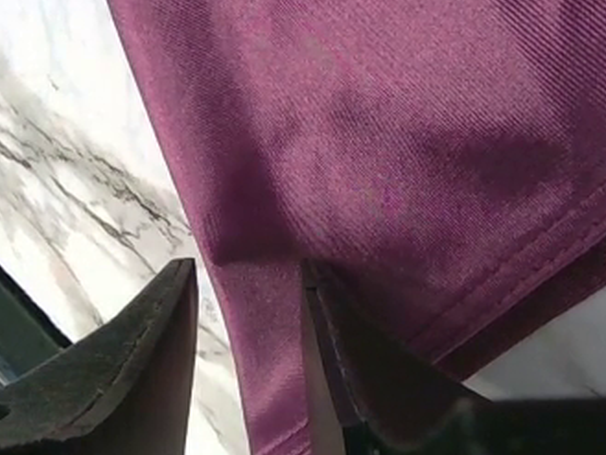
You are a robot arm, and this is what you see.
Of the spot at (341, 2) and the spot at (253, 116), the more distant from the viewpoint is the spot at (253, 116).
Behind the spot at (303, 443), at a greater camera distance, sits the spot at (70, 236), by 5.0 cm.
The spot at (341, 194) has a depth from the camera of 13.3 cm.
